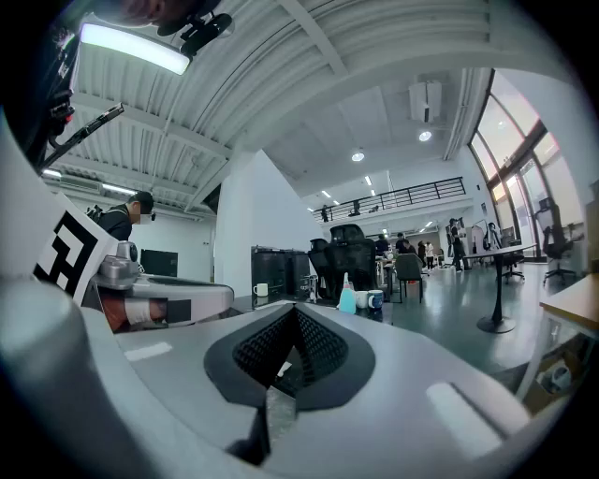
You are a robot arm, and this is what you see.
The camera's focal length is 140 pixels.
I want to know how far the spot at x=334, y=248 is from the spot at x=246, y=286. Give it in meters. 1.04 meters
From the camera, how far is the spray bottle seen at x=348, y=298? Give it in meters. 0.65 meters
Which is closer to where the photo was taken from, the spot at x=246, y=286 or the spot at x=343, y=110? the spot at x=246, y=286
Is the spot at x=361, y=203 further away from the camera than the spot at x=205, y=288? yes
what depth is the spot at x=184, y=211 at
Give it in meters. 3.55 meters
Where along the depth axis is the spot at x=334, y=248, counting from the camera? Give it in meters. 1.30 meters
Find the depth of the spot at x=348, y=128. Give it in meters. 3.95 meters
